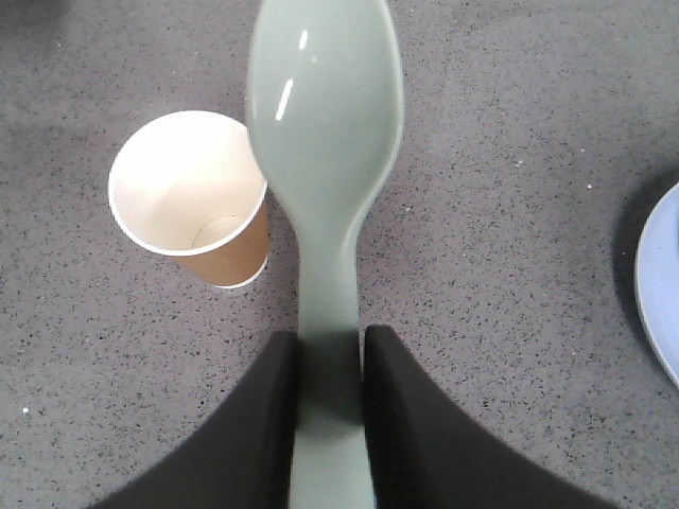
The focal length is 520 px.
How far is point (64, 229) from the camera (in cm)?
42.2
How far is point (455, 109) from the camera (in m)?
0.46
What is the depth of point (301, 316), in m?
0.12
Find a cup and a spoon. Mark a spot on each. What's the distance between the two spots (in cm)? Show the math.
Cup: pixel (187, 185), depth: about 36.3 cm
Spoon: pixel (324, 71), depth: about 13.1 cm
Difference in the image plane: about 9.8 cm
Depth difference = 36.3 - 13.1 = 23.2 cm
Distance = sqrt(difference in the image plane^2 + depth difference^2) = sqrt(9.8^2 + 23.2^2) = 25.2 cm
